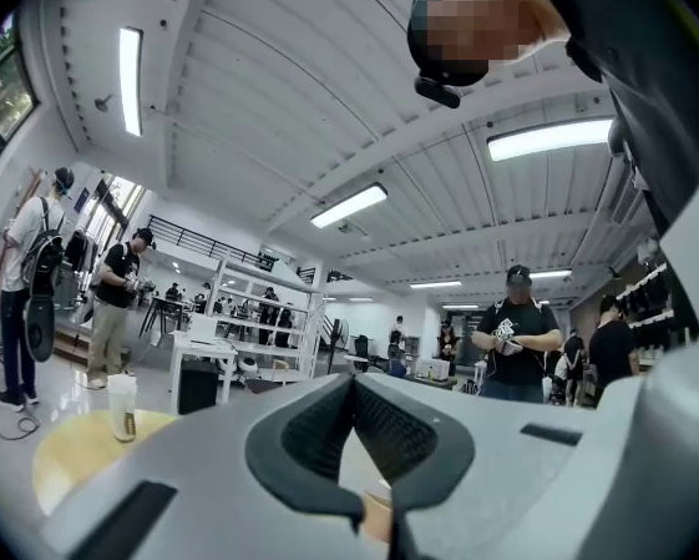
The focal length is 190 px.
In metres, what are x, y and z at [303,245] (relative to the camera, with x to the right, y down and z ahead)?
(-0.996, -0.757, 3.970)

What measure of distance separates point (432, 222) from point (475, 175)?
104.8 centimetres

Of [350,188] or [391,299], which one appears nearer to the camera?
[350,188]

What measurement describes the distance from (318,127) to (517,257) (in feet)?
13.44

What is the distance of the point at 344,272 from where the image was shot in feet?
15.26

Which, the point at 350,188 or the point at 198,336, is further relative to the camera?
the point at 350,188

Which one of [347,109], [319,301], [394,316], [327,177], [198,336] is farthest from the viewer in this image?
[394,316]

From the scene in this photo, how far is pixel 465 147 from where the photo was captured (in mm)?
1415

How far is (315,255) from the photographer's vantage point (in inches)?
165.09

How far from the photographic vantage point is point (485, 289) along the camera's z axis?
4616 millimetres

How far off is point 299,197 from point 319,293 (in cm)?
210.9

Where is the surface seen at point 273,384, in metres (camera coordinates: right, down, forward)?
(-0.852, 1.172, 1.860)

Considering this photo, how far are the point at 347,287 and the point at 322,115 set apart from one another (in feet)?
14.87

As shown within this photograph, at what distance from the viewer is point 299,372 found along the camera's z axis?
3.48 m

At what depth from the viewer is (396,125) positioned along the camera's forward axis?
1.37 m

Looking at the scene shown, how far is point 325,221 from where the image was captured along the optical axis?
2453 millimetres

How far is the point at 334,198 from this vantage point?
255.0 centimetres

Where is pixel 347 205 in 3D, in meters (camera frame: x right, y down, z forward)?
(-0.029, -0.851, 2.055)

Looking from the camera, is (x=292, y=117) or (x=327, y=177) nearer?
(x=292, y=117)

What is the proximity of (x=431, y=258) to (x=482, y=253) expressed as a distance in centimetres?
105.4

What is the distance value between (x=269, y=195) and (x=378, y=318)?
14.111ft

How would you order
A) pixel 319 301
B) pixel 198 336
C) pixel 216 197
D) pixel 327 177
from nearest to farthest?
pixel 198 336, pixel 327 177, pixel 216 197, pixel 319 301

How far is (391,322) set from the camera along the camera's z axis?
528.4 cm
